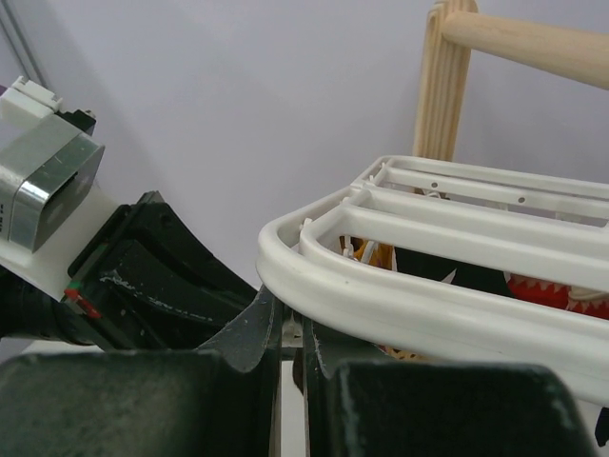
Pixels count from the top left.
shallower of the surface at (x=139, y=88) and the surface at (x=224, y=307)	surface at (x=224, y=307)
the surface at (x=110, y=78)-the surface at (x=256, y=17) closer to camera	surface at (x=256, y=17)
the surface at (x=75, y=179) z-depth (cm)	15
